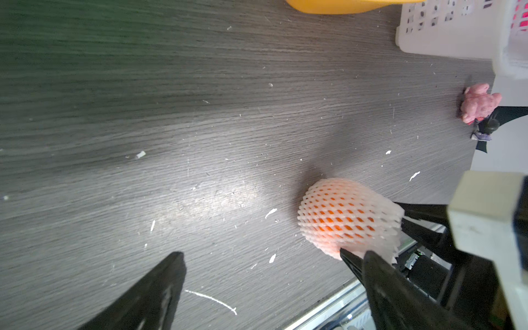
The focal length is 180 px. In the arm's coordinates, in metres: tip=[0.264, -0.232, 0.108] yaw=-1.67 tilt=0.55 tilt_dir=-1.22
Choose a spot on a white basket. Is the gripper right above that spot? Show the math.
White basket: at (464, 29)
Where the gripper would land: (221, 195)
Error right in the image ≈ 0.207 m
Error up in the image ≈ 0.138 m
Image right, in the arm's axes = (cos(yaw), sin(yaw)) = (cos(-1.67), sin(-1.67)) = (-0.099, -0.995)
Image up, in the arm's axes = (-sin(yaw), cos(yaw)) = (0.995, -0.099)
Move = error right × image right + error up × image up = 0.207 × (-0.099, -0.995) + 0.138 × (0.995, -0.099) = (0.117, -0.220) m
Goal = tip + move = (0.264, -0.232) + (0.117, -0.220) = (0.381, -0.452) m
Distance to move = √(0.117² + (-0.220)²) = 0.249 m
Lined up (within 0.02 m)? 0.249 ≥ 0.02, so no
